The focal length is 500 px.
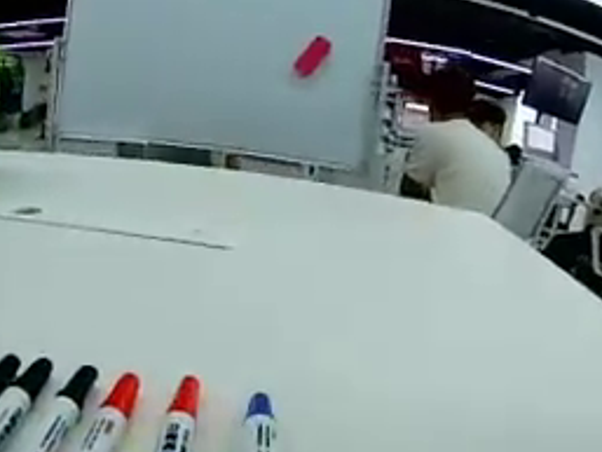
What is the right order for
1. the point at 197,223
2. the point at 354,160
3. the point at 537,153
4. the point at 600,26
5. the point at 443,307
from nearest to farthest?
the point at 443,307
the point at 197,223
the point at 354,160
the point at 537,153
the point at 600,26

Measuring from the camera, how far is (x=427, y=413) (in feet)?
0.781

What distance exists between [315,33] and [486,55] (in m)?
4.978

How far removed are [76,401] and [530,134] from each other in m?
3.522

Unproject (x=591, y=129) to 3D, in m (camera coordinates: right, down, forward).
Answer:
(3.729, -1.349, 5.491)

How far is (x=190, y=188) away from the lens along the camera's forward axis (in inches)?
31.16

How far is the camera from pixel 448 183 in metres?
1.823

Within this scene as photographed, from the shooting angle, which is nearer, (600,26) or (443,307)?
(443,307)

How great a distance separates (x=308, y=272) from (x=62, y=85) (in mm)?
1182

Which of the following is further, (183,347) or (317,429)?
(183,347)

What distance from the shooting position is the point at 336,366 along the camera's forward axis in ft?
0.905

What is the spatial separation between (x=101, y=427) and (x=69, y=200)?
0.509 metres

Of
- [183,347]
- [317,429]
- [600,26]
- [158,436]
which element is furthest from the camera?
[600,26]

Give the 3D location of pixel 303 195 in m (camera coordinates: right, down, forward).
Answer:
(0.005, -0.054, 0.875)

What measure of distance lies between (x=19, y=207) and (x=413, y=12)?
5.511m

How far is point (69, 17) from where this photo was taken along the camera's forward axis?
1232mm

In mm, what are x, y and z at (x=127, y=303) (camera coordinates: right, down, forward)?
(-117, 51, 319)

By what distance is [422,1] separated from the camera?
202.47 inches

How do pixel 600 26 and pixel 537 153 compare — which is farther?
pixel 600 26

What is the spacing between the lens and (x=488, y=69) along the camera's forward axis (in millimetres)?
5555

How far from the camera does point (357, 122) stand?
4.255 feet

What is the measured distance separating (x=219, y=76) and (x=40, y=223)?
2.921ft

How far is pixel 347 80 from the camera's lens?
1.271m
